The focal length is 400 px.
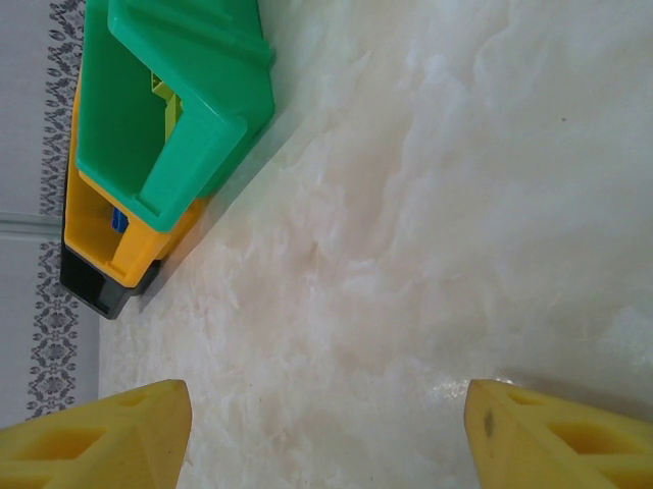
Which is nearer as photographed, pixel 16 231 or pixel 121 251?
pixel 121 251

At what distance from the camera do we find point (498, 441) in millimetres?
78

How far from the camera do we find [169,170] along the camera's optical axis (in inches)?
8.58

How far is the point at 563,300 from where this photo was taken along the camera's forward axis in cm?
8.9

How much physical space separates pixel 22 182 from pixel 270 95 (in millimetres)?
660

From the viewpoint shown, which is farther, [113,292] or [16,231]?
[16,231]

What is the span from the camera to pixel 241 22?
0.691 feet

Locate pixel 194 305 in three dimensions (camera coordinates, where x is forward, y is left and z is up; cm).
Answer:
(30.0, 9.9, -4.2)

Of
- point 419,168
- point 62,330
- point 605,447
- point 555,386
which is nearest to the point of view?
point 605,447

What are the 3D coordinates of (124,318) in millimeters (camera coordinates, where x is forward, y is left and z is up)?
(538, 272, -94)

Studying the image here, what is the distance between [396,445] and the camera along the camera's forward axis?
12.7 cm

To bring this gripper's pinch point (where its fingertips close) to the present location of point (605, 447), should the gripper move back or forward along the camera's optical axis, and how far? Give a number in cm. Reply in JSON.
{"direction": "back", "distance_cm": 2.4}

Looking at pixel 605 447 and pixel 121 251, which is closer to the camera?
pixel 605 447

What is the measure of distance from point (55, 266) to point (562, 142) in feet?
3.000

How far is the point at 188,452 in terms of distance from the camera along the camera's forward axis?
0.293 meters

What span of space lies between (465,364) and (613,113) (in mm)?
69

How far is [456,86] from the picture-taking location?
0.382 ft

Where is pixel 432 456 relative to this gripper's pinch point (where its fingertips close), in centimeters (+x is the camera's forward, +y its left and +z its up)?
(2.2, -3.0, -2.5)

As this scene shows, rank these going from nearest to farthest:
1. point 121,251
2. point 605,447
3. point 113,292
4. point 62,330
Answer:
point 605,447 → point 121,251 → point 113,292 → point 62,330

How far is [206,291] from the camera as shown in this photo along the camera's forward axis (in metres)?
0.279

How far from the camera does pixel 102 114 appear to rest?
0.261m

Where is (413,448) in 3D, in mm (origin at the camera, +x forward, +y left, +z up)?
(121, -26, -61)

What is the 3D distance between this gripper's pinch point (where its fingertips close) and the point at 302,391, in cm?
8.5

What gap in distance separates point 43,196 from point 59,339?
0.880ft

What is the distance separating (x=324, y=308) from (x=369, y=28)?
0.110 meters

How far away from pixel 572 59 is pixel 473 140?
29 mm

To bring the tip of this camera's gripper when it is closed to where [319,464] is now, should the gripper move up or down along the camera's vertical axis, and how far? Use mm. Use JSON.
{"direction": "down", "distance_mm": 51}
